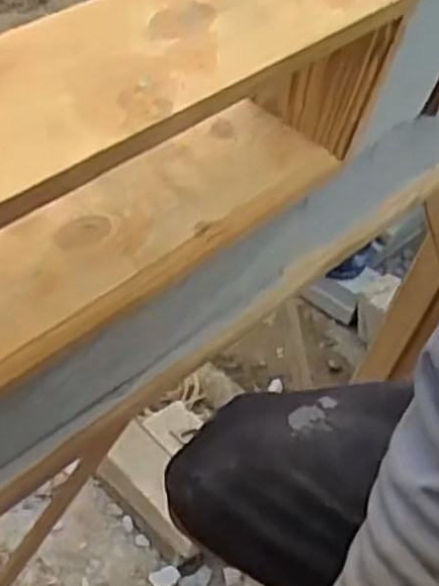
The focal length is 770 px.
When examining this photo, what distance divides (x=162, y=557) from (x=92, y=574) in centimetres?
26.5

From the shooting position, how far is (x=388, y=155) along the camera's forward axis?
76.0cm

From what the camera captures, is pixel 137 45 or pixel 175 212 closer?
pixel 137 45

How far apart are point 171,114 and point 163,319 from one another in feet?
0.666

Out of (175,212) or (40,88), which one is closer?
(40,88)

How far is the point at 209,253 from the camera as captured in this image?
57.2 centimetres

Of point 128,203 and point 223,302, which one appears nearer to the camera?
point 128,203

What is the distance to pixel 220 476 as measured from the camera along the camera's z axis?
45.4 centimetres

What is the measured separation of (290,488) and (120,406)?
0.205 m

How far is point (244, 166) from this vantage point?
0.621 m

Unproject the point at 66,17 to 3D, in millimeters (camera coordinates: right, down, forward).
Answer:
(-87, -153, 449)

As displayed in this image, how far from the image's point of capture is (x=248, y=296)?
68.9 centimetres

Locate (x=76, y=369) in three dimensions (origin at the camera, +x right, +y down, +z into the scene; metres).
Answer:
(-0.101, 0.054, 0.538)

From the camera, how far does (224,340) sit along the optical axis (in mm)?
699

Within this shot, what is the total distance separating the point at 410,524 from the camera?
358 mm

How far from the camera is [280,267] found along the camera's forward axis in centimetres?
71.6

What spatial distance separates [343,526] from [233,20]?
30.4cm

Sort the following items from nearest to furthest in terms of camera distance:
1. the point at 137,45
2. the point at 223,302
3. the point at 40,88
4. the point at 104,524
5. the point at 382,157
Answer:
the point at 40,88 → the point at 137,45 → the point at 223,302 → the point at 382,157 → the point at 104,524

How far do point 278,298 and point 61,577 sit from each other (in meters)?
2.190

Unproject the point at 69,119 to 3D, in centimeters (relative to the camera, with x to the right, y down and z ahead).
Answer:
(-7.7, -8.7, 40.1)

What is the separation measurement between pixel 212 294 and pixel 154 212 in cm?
10.4

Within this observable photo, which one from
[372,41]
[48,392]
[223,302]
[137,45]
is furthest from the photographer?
[223,302]

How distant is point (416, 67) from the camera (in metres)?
0.681
